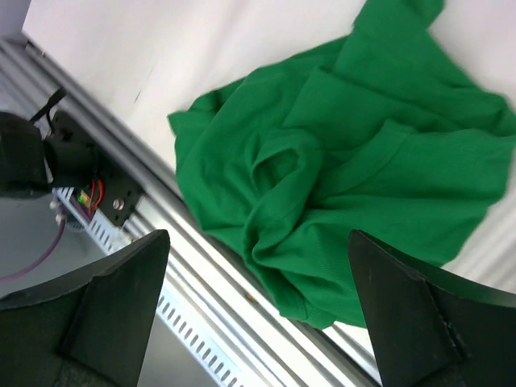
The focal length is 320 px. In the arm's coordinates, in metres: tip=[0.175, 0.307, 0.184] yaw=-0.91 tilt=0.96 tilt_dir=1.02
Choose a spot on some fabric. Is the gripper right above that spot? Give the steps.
Fabric: pixel (364, 132)
Spot straight below the gripper: (321, 221)
Gap right in the image: about 0.026 m
Gap up in the image: about 0.075 m
Image right, in the arm's axes = (cos(yaw), sin(yaw)) = (cos(-0.91), sin(-0.91)) = (0.614, -0.790)
Image up, in the arm's axes = (-sin(yaw), cos(yaw)) = (0.790, 0.614)
Move = gap right * image right + gap up * image up = 0.026 * (0.614, -0.790) + 0.075 * (0.790, 0.614) = (0.075, 0.026) m
Goal = tip + move = (0.175, 0.307) + (0.075, 0.026) = (0.250, 0.333) m
Length of the move = sqrt(0.075^2 + 0.026^2) = 0.079 m
Lined up (within 0.02 m)? 0.079 >= 0.02, so no
